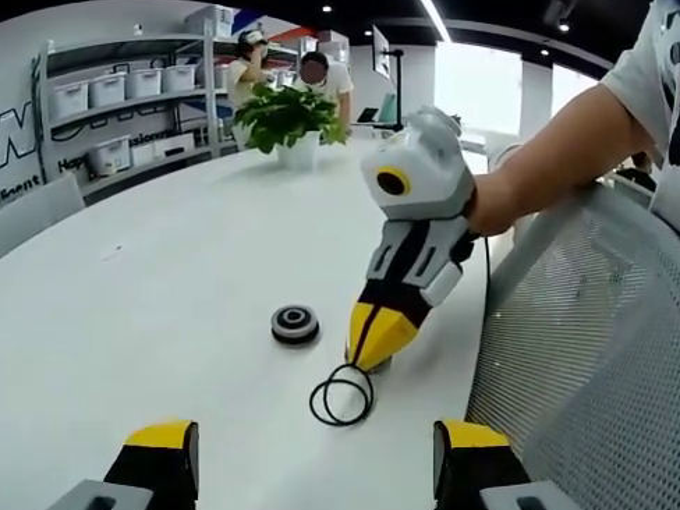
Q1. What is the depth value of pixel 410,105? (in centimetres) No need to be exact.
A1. 484

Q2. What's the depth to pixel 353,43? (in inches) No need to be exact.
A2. 188

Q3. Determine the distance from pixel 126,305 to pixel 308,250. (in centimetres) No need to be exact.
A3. 26

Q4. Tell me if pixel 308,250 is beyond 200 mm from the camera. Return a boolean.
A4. True

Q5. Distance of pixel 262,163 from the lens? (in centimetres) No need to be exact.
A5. 106

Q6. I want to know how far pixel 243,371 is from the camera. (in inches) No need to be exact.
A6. 9

